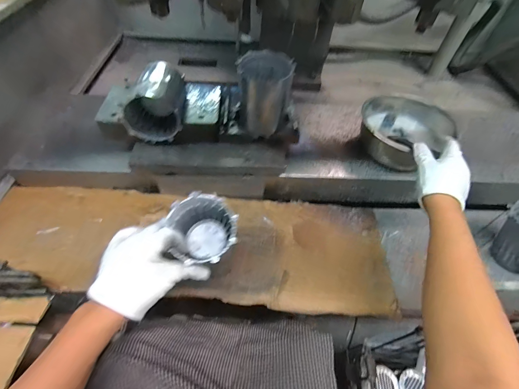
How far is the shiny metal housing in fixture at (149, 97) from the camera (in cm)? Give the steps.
Opposite edges: (155, 61), (155, 143)
Real span ~ 15.2 cm
Span in pixels = 143 - 61 = 82 px
Focal length ~ 270 px
Depth = focal length * real span / span in pixels = 270 * 15.2 / 82 = 50.0 cm
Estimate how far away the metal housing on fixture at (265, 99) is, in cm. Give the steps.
Opposite edges: (262, 49), (268, 138)
Real span ~ 16.4 cm
Span in pixels = sqrt((268 - 262)**2 + (138 - 49)**2) = 89 px
Depth = focal length * real span / span in pixels = 270 * 16.4 / 89 = 49.8 cm
